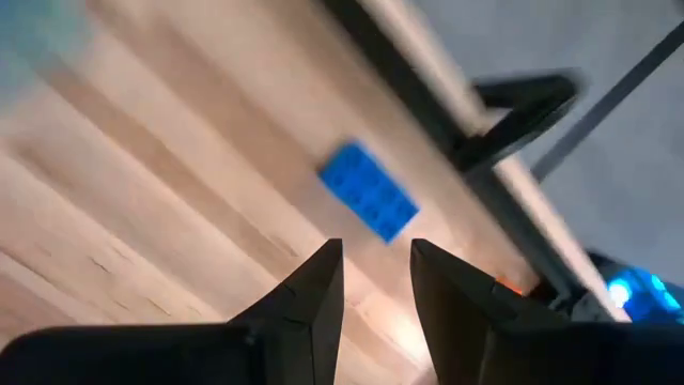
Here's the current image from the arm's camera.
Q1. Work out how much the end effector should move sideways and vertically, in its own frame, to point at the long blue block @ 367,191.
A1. Move the gripper 0.1 centimeters right and 2.1 centimeters down.

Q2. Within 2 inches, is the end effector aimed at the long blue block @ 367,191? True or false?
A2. True

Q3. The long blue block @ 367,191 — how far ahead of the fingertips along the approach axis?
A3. The long blue block @ 367,191: 11.1 centimeters.

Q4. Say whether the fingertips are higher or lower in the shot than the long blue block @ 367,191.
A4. In the shot, the fingertips appear lower than the long blue block @ 367,191.

